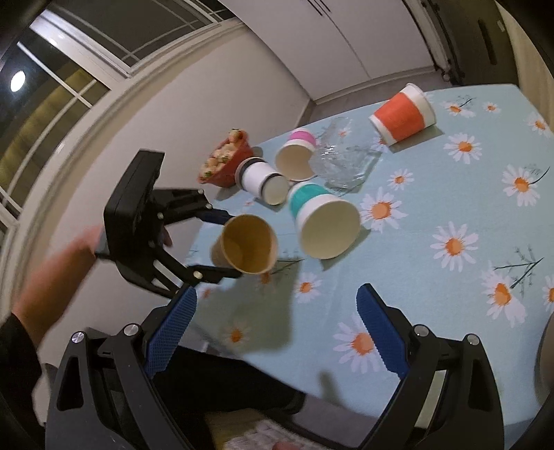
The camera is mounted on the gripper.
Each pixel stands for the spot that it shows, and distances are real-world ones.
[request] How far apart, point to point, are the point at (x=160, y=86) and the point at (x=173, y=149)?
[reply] 326mm
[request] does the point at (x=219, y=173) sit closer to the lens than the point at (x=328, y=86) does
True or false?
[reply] true
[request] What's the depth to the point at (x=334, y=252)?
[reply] 244mm
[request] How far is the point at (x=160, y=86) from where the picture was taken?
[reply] 676mm
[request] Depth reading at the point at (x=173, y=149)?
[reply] 758mm
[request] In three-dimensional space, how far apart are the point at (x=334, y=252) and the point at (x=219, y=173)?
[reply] 356mm
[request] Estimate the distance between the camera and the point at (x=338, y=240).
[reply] 236mm
